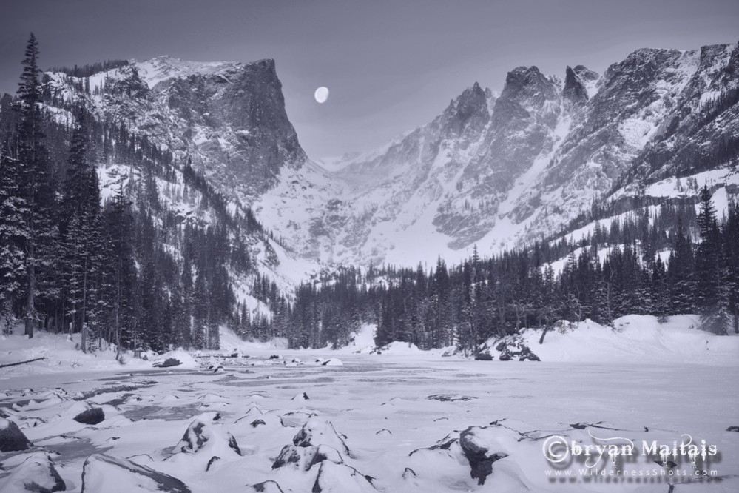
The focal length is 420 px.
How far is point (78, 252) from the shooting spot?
40.8 m

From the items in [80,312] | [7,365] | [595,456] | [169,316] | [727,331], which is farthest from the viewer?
[169,316]

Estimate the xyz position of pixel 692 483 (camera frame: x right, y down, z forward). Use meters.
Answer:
(4.99, 3.65, 6.48)

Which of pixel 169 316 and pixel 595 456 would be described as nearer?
pixel 595 456

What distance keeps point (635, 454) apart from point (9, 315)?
4541cm

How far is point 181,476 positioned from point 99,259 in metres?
44.4

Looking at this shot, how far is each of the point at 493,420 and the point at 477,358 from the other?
5491 cm

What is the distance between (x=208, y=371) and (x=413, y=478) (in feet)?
128

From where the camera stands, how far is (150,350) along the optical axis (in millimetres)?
65688

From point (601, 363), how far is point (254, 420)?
155 feet

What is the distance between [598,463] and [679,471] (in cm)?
120

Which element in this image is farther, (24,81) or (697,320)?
(697,320)

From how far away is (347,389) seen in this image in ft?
84.0

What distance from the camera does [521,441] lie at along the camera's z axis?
8.16m

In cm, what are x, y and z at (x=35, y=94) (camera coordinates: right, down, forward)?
(-3105, -1415, 3903)

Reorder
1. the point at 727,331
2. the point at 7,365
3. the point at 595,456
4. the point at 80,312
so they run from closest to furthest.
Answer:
the point at 595,456 < the point at 7,365 < the point at 80,312 < the point at 727,331

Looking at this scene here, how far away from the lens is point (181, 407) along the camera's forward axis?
56.1 feet

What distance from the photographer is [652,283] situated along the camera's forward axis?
79.3 meters

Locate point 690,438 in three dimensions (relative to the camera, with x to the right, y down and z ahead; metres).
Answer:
(7.26, 4.34, 9.48)

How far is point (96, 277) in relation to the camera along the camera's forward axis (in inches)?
1778

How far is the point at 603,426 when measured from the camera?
410 inches

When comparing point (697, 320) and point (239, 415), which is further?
point (697, 320)

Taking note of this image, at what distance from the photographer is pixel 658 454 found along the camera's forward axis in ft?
25.5
